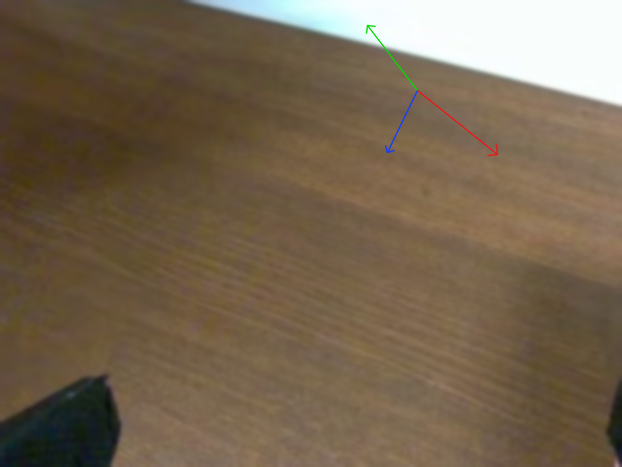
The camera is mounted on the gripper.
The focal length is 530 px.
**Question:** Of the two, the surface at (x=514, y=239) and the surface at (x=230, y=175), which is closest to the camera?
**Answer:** The surface at (x=514, y=239).

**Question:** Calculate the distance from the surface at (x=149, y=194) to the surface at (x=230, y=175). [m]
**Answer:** 0.064 metres.

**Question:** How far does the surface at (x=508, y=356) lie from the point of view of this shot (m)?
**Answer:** 0.322 metres.

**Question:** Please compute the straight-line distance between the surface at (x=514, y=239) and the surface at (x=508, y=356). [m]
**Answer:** 0.081 metres.

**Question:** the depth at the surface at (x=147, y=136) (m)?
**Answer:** 0.445 metres.

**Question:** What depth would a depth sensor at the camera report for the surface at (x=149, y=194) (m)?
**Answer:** 0.420 metres.

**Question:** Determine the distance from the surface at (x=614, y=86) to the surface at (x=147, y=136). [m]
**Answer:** 0.372 metres.

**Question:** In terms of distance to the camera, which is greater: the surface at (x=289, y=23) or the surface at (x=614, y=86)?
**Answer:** The surface at (x=289, y=23).

